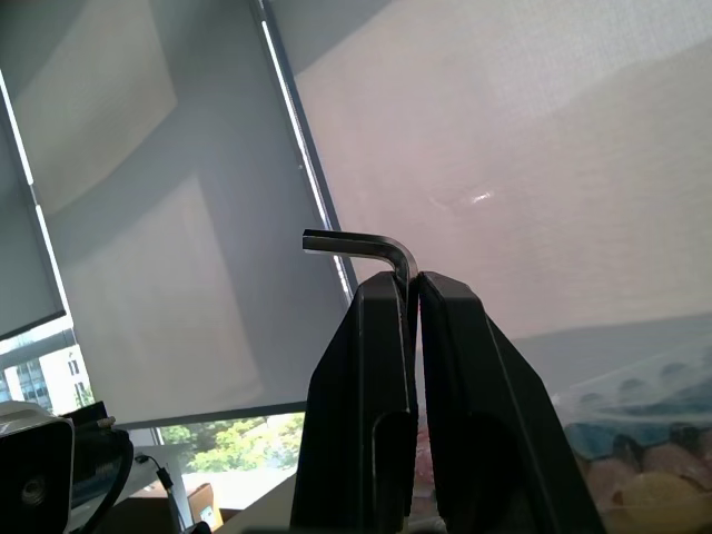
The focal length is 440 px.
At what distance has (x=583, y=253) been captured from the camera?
622 millimetres

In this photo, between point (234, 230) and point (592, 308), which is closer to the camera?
point (592, 308)

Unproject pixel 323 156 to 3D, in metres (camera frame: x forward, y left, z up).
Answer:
(0.796, 0.051, 0.201)

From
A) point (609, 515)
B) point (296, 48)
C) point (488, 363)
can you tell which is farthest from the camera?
point (296, 48)

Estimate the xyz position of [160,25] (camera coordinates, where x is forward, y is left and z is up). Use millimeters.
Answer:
(927, 405, 516)

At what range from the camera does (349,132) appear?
765 mm

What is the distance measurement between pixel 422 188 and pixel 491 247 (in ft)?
0.478

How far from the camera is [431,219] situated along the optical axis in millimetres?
723

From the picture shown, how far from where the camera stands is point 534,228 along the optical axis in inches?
25.55

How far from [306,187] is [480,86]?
34.1cm

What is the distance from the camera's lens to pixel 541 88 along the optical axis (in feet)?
2.014

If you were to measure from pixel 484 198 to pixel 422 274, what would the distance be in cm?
61.7

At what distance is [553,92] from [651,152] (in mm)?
149

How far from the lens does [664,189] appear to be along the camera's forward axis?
565 millimetres

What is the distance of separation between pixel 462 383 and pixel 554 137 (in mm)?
648

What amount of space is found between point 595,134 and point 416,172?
259mm

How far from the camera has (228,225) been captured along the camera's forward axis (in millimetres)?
912

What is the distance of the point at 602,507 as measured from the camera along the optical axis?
1.181ft

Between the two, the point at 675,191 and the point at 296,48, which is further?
the point at 296,48

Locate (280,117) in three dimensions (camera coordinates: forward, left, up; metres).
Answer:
(0.815, 0.131, 0.278)

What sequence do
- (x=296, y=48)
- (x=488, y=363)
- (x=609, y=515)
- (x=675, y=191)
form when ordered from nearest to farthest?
(x=488, y=363) → (x=609, y=515) → (x=675, y=191) → (x=296, y=48)

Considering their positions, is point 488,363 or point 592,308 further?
point 592,308

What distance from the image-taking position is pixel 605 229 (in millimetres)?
607
